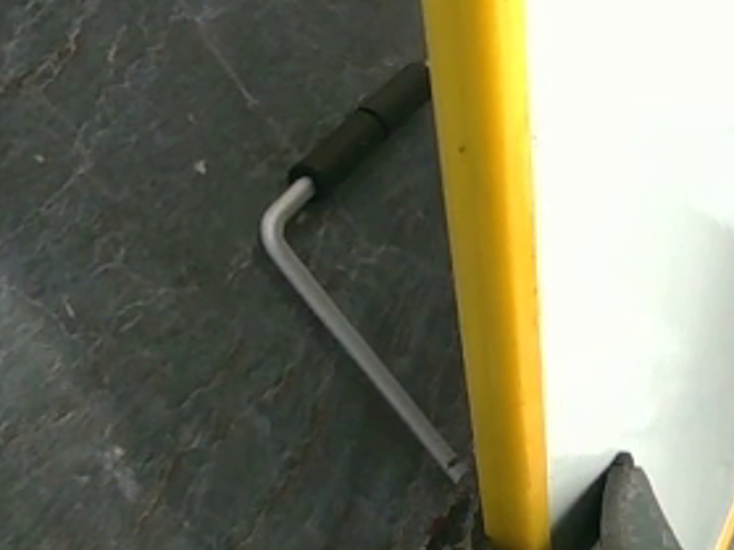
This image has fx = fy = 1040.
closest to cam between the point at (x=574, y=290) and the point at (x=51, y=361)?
The point at (x=574, y=290)
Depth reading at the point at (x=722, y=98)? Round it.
6 inches
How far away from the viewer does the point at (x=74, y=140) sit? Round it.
8 inches
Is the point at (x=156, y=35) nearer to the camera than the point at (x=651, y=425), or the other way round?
The point at (x=651, y=425)
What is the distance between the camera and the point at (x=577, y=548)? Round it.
5 inches
